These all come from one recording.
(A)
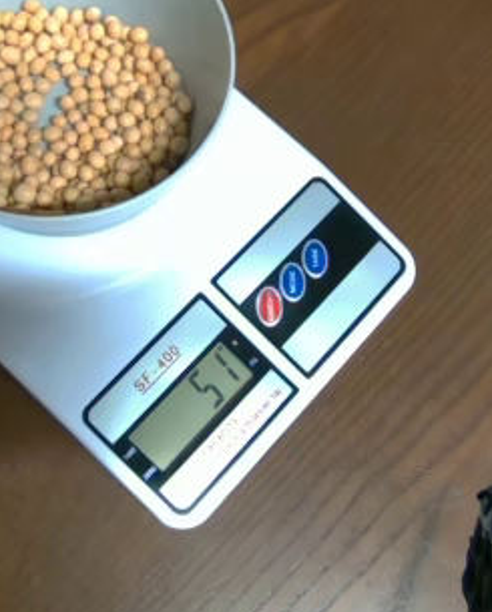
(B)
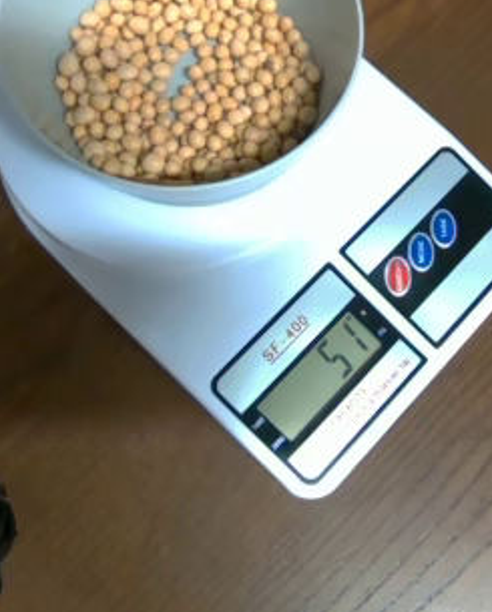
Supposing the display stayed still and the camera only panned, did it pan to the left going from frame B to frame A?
no
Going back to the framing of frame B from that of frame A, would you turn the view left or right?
left
